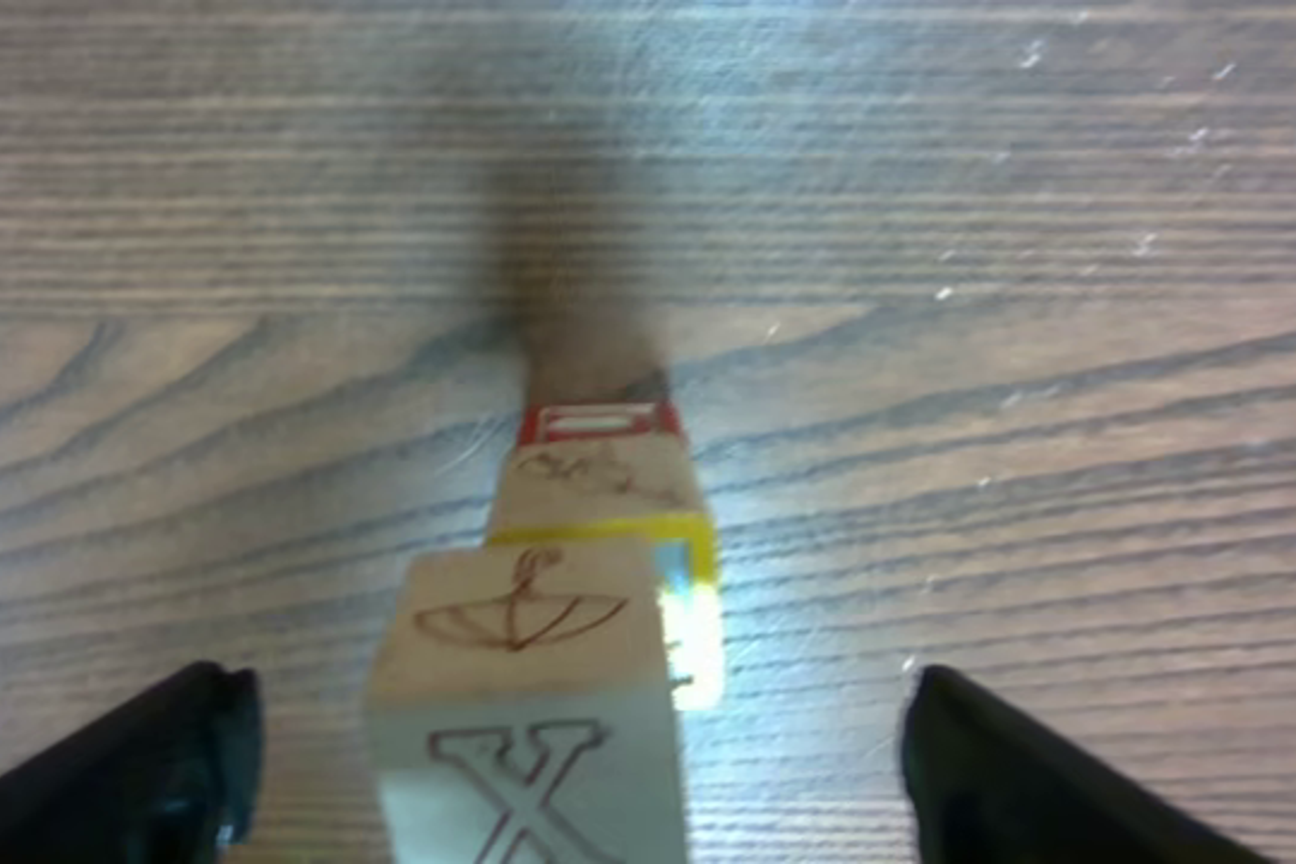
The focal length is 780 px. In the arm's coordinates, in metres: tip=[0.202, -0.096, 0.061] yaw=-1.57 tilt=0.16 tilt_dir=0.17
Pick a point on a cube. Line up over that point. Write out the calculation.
Cube: at (519, 699)
Where the gripper would land: (545, 708)
Offset right in the picture ≈ -0.002 m
Offset up in the picture ≈ 0.015 m
Picture right, in the arm's axes = (cos(yaw), sin(yaw)) = (cos(-1.57), sin(-1.57)) = (0.001, -1.000)
Picture up, in the arm's axes = (-sin(yaw), cos(yaw)) = (1.000, 0.001)
Move = offset right × picture right + offset up × picture up = -0.002 × (0.001, -1.000) + 0.015 × (1.000, 0.001) = (0.015, 0.002) m
New position = tip + move = (0.202, -0.096) + (0.015, 0.002) = (0.217, -0.094) m
Distance to move = √(0.015² + 0.002²) = 0.015 m
Lined up to begin with (within 0.02 m)? 0.015 < 0.02, so yes
